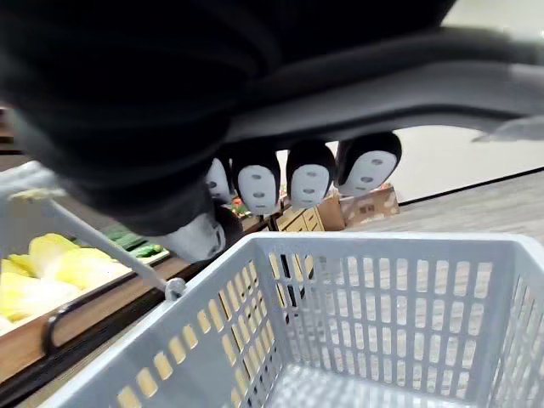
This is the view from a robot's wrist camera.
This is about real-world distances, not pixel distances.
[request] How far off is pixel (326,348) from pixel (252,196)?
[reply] 31.1 centimetres
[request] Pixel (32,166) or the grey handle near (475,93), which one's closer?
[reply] the grey handle near (475,93)
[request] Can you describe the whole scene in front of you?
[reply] A dark robotic hand with pale fingertip pads reaches in from the top, above an empty-looking grey basket with slotted sides. To the left is a display of pale yellow leafy vegetables with wood-look edging. Brown boxes and a greyish floor can be seen in the background.
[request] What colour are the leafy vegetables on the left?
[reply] Pale yellow and white
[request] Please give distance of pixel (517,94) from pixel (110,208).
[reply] 10.4 centimetres
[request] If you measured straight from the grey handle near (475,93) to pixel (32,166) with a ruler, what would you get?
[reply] 20.1 centimetres
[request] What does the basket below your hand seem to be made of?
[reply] It seems to be made of moulded plastic.
